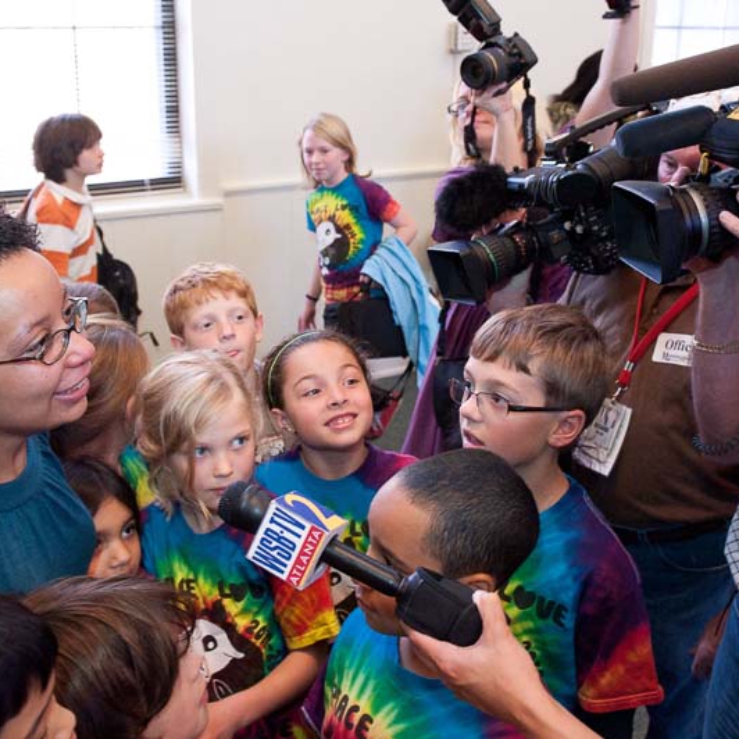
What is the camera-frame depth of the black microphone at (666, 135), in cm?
119.2
